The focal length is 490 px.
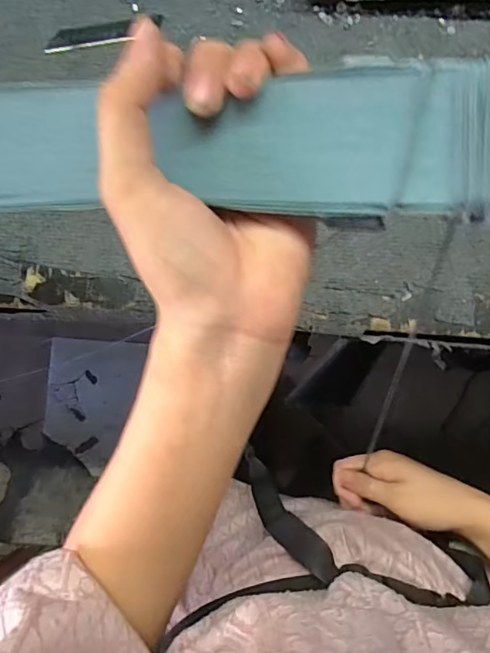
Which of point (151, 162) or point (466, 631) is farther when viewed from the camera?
point (466, 631)

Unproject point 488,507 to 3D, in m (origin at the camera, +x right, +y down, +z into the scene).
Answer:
(0.198, 0.147, 0.402)

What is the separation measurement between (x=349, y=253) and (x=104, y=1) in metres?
0.310

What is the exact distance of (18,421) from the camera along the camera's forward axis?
4.628ft

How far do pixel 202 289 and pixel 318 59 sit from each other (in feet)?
1.117

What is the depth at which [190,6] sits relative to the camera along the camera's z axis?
43.4 cm

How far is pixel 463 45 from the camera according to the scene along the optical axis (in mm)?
431

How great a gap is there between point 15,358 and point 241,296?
4.506 feet

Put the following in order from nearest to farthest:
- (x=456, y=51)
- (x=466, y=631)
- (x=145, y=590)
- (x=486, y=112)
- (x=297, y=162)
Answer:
1. (x=486, y=112)
2. (x=297, y=162)
3. (x=145, y=590)
4. (x=466, y=631)
5. (x=456, y=51)

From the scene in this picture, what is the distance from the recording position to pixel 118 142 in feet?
0.560

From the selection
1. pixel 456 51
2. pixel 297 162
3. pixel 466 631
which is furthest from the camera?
pixel 456 51

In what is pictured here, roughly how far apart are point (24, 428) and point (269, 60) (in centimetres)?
145.1

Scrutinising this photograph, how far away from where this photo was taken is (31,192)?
219 mm

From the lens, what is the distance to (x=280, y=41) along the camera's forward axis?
171 millimetres

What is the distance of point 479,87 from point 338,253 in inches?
10.81

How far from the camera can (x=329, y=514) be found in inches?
16.43

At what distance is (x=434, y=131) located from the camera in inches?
6.29

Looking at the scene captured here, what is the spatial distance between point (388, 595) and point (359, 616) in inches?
2.75

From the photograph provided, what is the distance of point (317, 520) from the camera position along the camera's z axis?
1.324ft

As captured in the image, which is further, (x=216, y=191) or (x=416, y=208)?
(x=216, y=191)

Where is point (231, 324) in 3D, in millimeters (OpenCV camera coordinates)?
(-5, -1, 185)

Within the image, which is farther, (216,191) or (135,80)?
(216,191)

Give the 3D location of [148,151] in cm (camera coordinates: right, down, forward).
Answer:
(-3.5, -6.3, 17.7)
